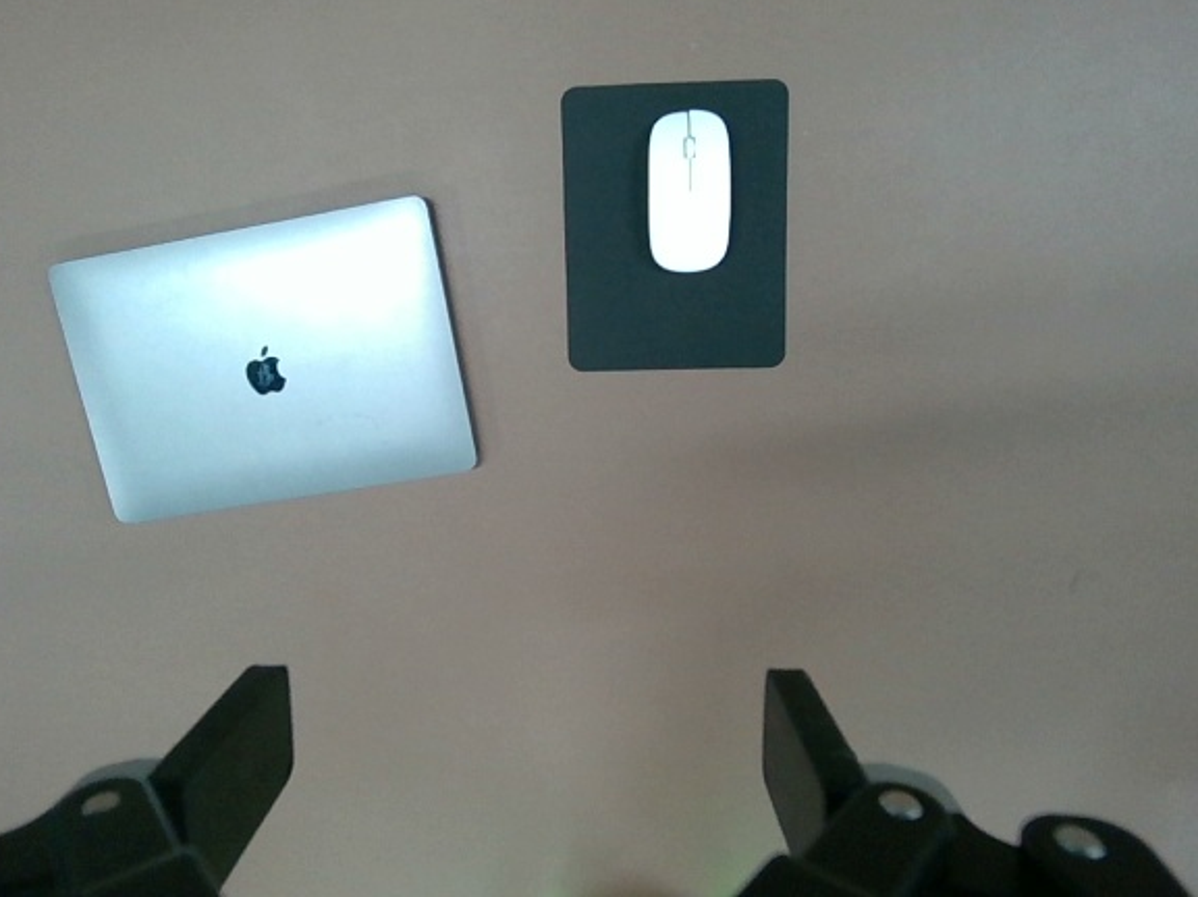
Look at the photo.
Longest visible extent of the white mouse? A rough figure will do.
=> ~11 centimetres
Let's figure out how wide the white mouse is. A rough figure will do.
=> ~6 centimetres
What's the distance from my viewpoint to the white mouse? A rough figure will do.
=> ~57 centimetres
